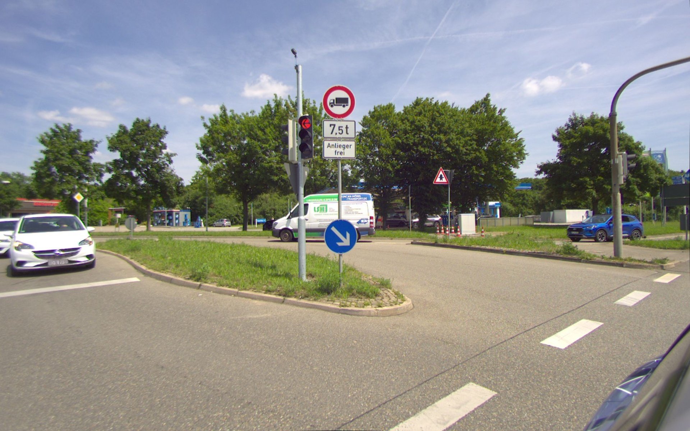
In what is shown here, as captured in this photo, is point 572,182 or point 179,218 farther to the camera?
point 179,218

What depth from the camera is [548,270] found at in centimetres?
892

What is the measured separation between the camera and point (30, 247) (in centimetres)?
854

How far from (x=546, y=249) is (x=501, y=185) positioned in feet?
76.8

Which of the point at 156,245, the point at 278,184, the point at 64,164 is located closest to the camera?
the point at 156,245

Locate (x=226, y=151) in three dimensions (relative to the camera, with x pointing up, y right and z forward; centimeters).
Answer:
(537, -1050, 3298)

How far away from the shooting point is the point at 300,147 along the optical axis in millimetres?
7092

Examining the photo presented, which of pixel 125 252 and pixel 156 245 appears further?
pixel 156 245

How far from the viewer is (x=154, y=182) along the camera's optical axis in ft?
124

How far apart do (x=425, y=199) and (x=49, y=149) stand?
3842 centimetres

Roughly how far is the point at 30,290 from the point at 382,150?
83.9ft

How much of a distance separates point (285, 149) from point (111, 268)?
5.74m

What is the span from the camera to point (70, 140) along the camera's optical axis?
38.4m

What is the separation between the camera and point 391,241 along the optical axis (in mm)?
18407

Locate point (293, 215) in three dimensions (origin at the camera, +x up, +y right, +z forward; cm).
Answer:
(-19, -248, 1898)

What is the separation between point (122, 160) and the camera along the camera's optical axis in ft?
126

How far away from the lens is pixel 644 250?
13.9 m

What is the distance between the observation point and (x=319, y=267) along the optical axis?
8668 mm

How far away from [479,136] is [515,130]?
3.27 m

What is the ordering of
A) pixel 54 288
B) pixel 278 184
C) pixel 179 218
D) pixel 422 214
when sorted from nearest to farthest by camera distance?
pixel 54 288 → pixel 278 184 → pixel 422 214 → pixel 179 218

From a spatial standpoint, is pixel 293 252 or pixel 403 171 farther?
pixel 403 171

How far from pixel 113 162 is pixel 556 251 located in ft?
134

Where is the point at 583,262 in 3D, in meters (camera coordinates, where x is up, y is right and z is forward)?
(-1.44, 7.08, 10.38)
